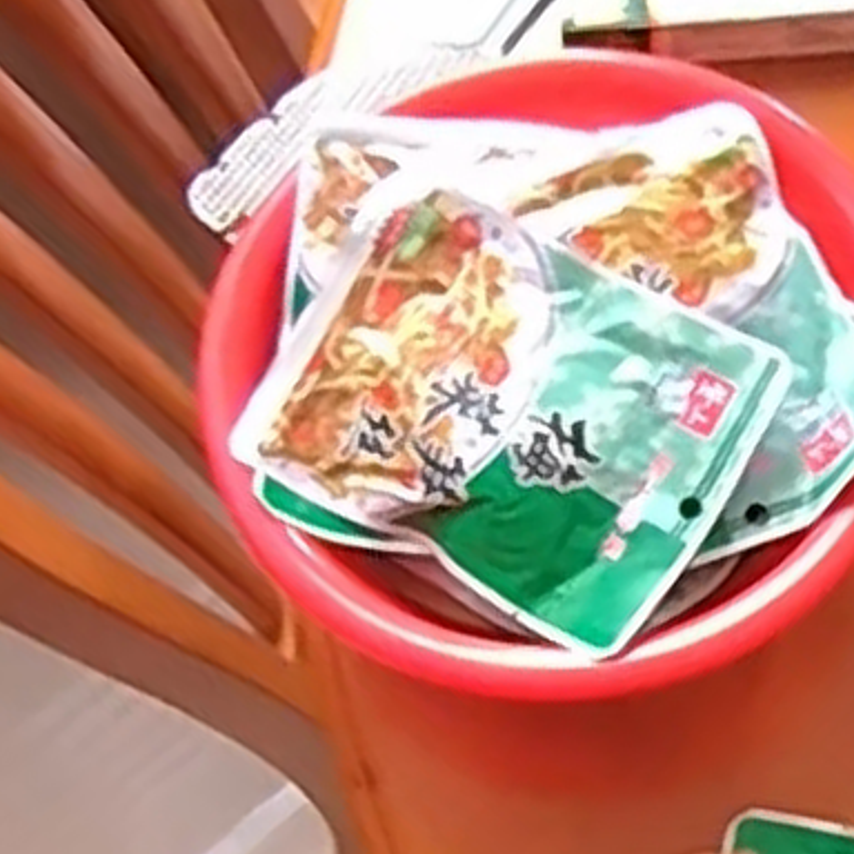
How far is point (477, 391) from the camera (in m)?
0.477
